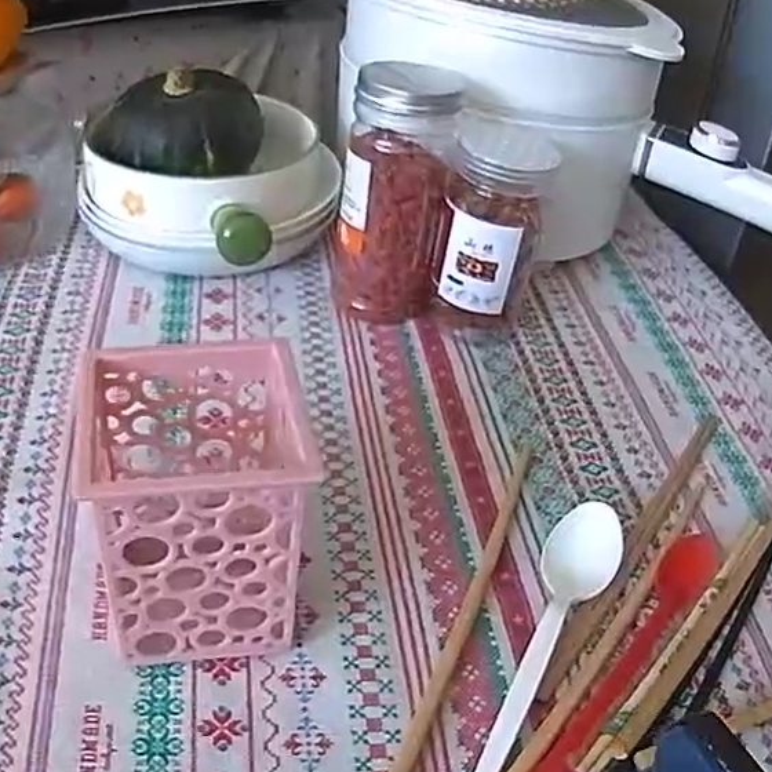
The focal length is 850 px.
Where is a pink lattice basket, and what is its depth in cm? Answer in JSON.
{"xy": [195, 539], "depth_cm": 28.0}
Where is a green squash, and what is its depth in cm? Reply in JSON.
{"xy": [179, 123], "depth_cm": 47.2}
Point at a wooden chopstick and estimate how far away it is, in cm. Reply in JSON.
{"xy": [509, 502], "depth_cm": 39.9}
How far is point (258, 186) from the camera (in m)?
0.470
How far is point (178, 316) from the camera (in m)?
0.492
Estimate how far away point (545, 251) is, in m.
0.540
